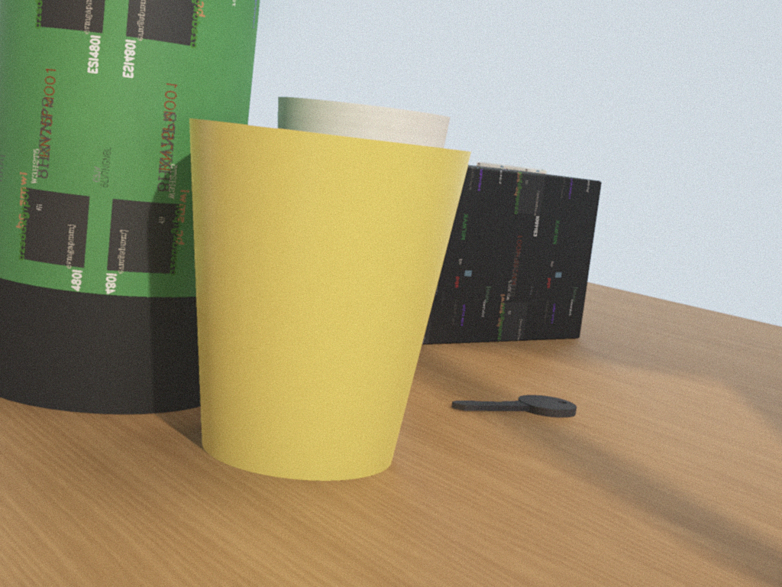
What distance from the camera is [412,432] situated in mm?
380

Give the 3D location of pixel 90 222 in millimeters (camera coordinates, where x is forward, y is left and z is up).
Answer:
(347, 96, 23)

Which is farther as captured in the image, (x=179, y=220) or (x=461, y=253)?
(x=461, y=253)

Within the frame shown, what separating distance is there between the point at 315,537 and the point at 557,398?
19.9 centimetres

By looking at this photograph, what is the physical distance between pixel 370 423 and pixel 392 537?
0.159 ft

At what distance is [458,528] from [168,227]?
142 millimetres

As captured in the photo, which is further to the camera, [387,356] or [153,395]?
[153,395]

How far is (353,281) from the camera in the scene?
0.300 m

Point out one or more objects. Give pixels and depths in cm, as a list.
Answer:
- cup [313,292]: 29.9 cm

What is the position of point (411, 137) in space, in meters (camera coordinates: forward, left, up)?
(0.407, -0.008, 0.058)

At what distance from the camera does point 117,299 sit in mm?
353

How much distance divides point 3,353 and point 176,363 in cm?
5.7

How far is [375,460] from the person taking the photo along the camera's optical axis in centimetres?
32.5

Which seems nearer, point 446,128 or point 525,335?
point 446,128

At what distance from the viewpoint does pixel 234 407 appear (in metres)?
0.314

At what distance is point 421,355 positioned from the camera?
1.717 feet

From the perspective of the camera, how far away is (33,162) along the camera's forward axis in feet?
1.144

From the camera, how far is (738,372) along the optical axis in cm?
58.1
